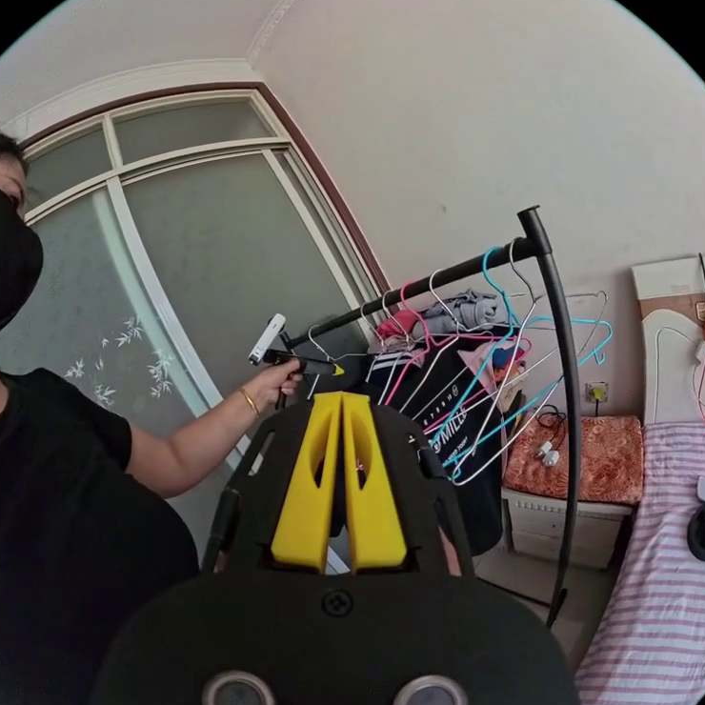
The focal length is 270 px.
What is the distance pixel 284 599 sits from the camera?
37 mm

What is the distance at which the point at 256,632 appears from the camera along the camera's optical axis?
0.030m

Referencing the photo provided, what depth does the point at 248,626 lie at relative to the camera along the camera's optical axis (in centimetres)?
3.0

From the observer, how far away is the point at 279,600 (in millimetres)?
36

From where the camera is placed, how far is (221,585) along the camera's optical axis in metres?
0.037

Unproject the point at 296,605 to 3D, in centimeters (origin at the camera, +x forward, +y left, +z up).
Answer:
(3.6, 1.0, -4.8)

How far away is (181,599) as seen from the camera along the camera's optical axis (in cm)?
3.2

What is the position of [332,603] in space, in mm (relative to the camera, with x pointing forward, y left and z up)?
(39, 4, -51)

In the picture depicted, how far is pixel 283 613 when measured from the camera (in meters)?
0.034

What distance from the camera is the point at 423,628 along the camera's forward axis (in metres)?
0.032

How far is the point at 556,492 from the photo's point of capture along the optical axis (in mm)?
1083
